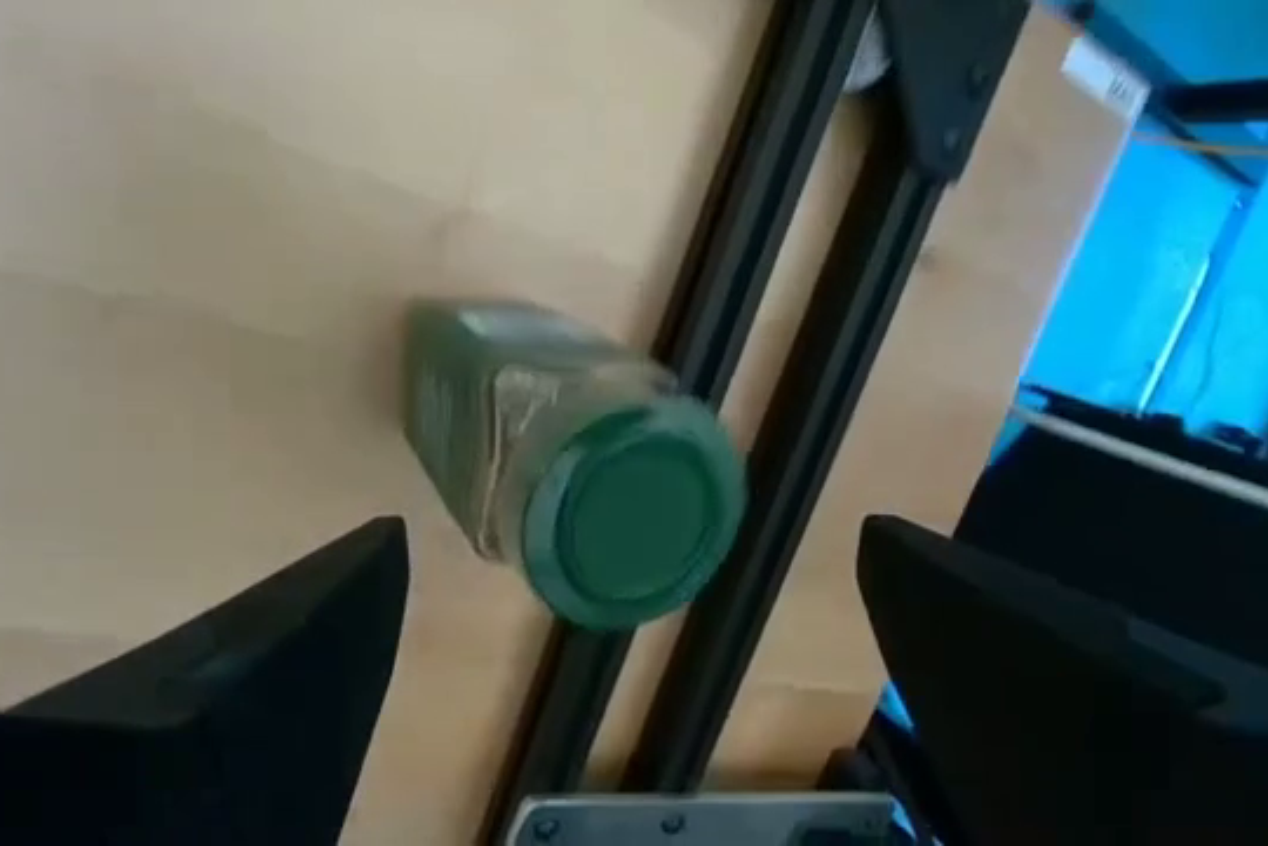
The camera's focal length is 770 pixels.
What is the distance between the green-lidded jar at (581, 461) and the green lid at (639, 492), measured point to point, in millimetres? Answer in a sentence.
Taking depth into account, the green-lidded jar at (581, 461) and the green lid at (639, 492) are 13 mm apart.

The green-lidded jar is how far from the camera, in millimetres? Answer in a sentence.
The image puts the green-lidded jar at a depth of 133 mm.

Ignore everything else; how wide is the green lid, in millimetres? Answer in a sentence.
The real-world width of the green lid is close to 44 mm.

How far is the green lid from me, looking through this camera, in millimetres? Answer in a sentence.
The image puts the green lid at a depth of 138 mm.

